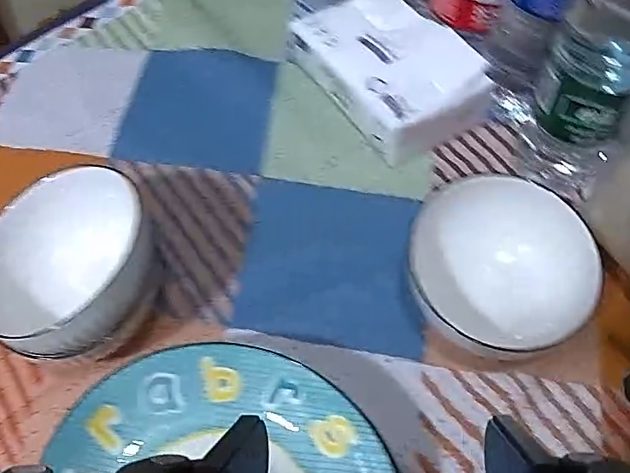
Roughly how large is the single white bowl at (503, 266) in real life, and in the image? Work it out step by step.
True size ≈ 11.0 cm
Opposite edges: (506, 176), (506, 353)
Size in the image = 353 - 176 = 177 px
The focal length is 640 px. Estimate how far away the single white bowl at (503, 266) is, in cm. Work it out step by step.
Depth = focal length · true size / size in the image = 640 · 11.0 / 177 = 39.8 cm
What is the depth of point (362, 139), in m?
0.470
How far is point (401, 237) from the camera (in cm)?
43.3
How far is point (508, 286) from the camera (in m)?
0.405
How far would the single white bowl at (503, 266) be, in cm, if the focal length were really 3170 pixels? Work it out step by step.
Depth = focal length · true size / size in the image = 3170 · 11.0 / 177 = 197.0 cm
